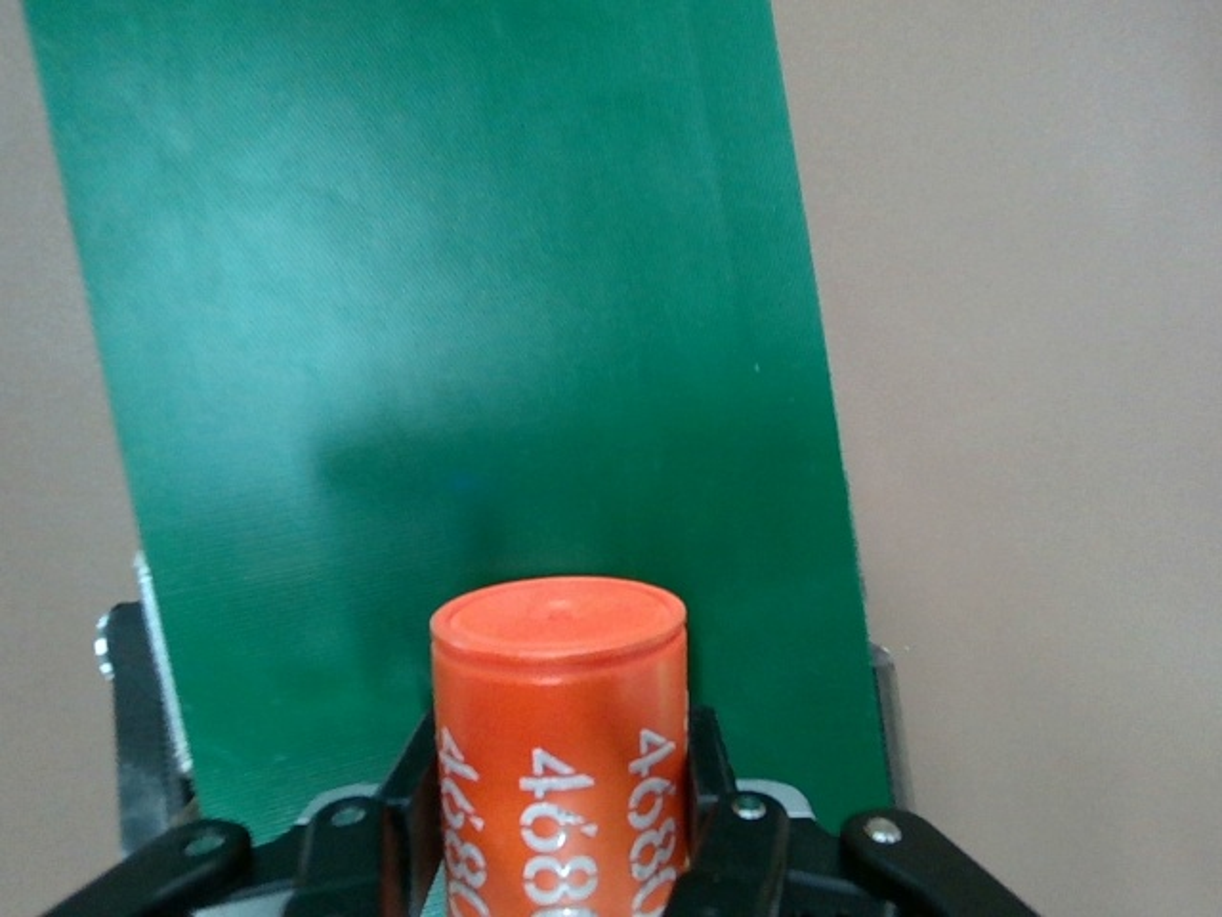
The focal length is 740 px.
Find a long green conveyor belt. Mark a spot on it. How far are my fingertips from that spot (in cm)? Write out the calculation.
Where the fingertips would meet: pixel (570, 746), depth ≈ 16.4 cm
Long green conveyor belt: pixel (451, 285), depth ≈ 15.5 cm
Ahead = object depth - fingertip depth = 15.5 - 16.4 = -0.9 cm
Right of the fingertips ≈ -2.4 cm
Down from the fingertips ≈ -10.0 cm
Straight-line distance = √(ahead² + right² + down²) = √((-0.9)² + (-2.4)² + (-10.0)²) = 10.3 cm
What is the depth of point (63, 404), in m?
0.209
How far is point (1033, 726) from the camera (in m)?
0.260
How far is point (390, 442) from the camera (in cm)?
15.4
